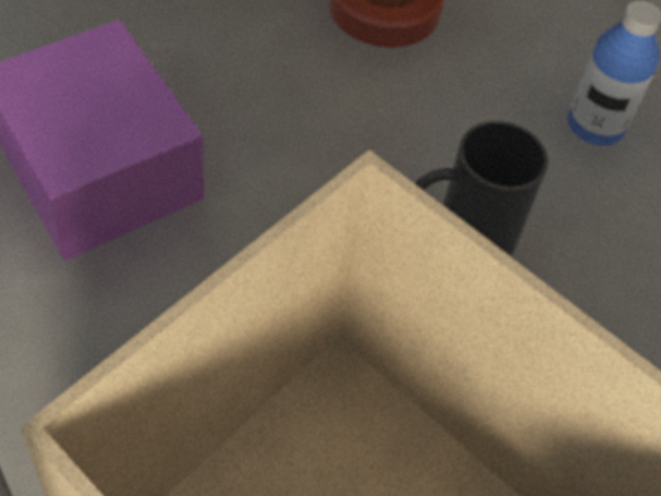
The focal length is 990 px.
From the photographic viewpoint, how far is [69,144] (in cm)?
77.0

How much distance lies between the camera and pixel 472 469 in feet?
2.43

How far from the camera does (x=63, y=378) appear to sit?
754mm

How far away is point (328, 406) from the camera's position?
29.82 inches

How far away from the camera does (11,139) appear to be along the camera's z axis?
2.593 ft

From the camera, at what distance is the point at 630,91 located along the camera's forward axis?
868 mm

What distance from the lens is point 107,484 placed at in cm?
61.3

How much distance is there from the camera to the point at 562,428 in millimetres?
638

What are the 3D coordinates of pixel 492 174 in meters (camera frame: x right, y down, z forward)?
(0.138, -0.064, 0.844)

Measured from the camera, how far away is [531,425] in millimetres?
662
